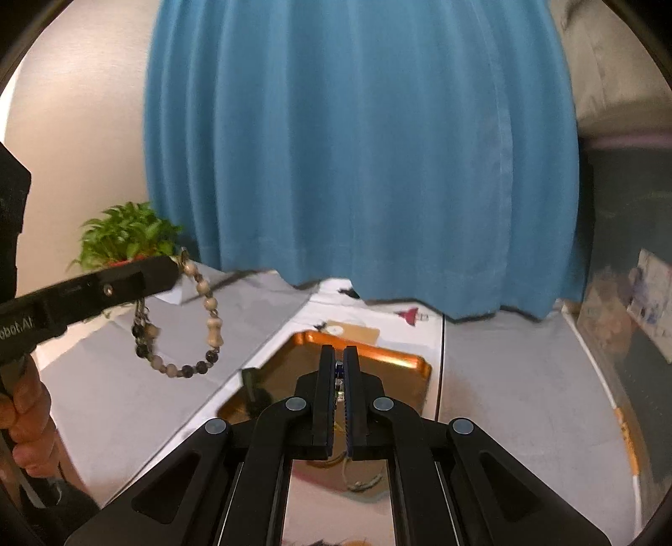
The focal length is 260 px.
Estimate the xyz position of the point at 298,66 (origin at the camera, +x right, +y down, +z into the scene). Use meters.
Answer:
(-0.089, -0.504, 0.437)

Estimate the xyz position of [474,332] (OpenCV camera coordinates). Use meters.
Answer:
(0.283, 0.099, 0.470)

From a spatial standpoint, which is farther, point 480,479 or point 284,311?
point 284,311

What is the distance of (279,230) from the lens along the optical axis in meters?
0.646

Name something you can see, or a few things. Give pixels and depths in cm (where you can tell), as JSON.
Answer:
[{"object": "potted plant", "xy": [126, 235], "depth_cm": 54.6}, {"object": "orange tray", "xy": [378, 351], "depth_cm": 42.8}, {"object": "thin cord bracelet", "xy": [339, 374]}, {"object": "beaded bracelet", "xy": [210, 324]}]

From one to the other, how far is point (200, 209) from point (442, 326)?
713 mm

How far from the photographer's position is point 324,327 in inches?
20.58

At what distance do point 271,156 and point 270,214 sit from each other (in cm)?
15.6

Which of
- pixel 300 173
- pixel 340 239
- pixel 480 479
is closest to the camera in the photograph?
pixel 480 479

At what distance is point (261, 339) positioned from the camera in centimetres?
48.7

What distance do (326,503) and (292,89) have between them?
0.728m

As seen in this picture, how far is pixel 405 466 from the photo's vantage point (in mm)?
51

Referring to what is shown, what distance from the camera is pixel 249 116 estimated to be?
1.818ft

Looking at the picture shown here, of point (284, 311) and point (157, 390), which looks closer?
point (157, 390)

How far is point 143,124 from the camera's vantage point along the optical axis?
62.0cm

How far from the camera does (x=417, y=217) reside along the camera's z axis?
482 millimetres

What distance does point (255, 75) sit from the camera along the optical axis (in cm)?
50.5

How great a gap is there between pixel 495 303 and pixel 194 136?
0.873m
